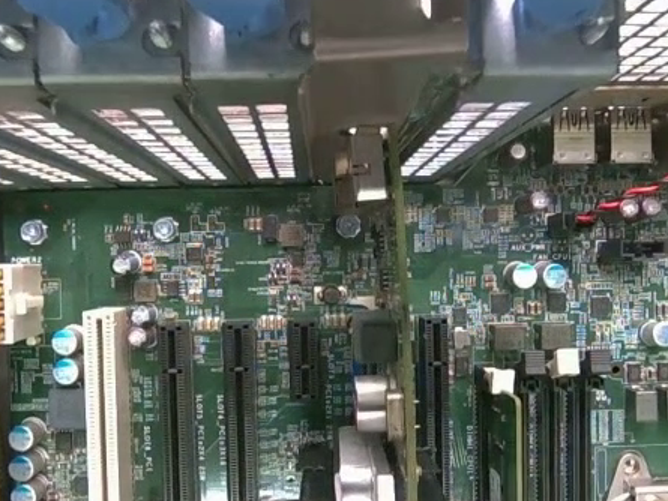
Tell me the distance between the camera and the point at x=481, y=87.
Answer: 9.1 centimetres
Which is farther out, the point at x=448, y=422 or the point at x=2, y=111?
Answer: the point at x=448, y=422
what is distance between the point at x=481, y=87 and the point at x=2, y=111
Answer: 7.6 centimetres
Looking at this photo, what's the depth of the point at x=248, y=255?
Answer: 19.1 centimetres
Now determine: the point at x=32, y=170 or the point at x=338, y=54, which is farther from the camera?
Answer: the point at x=32, y=170
